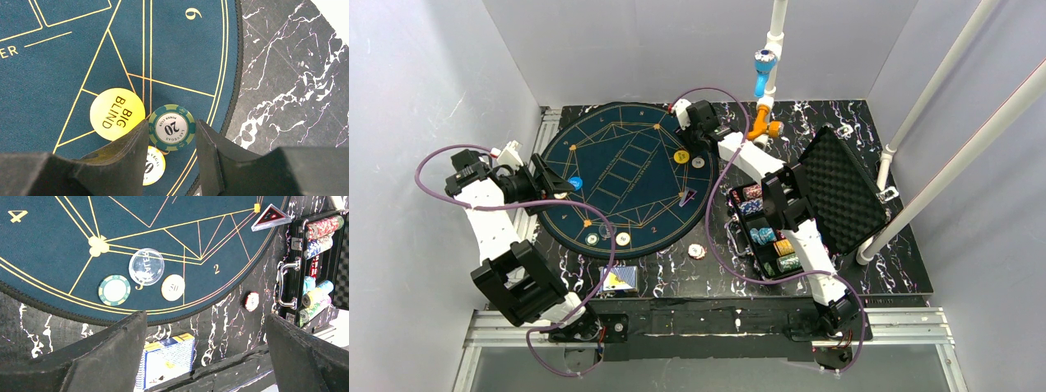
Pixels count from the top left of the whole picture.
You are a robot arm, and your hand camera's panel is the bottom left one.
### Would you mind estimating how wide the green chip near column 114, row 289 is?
39mm

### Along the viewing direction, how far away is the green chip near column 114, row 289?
299mm

